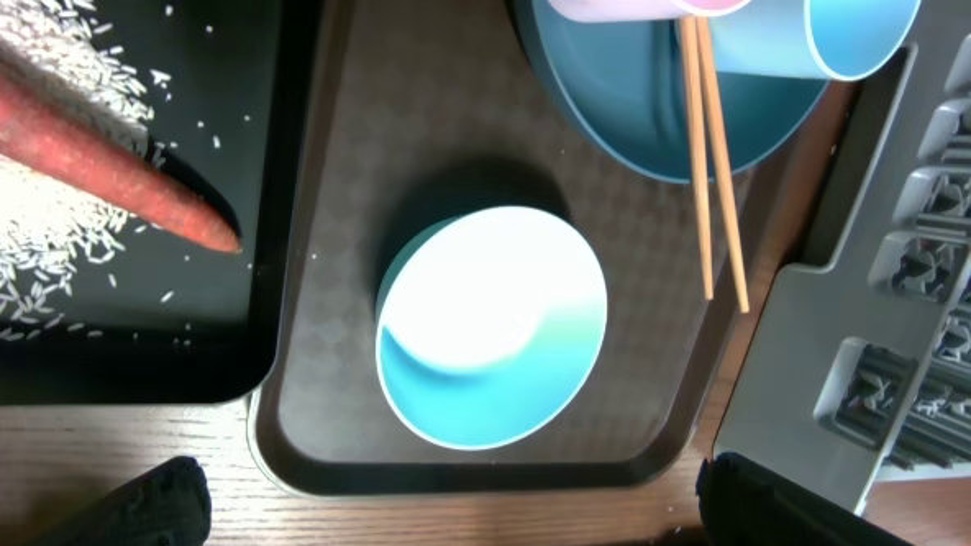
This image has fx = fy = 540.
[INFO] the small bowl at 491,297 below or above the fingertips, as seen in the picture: above
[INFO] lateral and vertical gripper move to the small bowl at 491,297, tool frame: 2.3 cm right and 5.7 cm down
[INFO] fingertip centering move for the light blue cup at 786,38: 14.5 cm right and 7.2 cm up
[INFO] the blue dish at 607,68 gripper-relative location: 8.4 cm right, 5.7 cm up and 23.5 cm forward
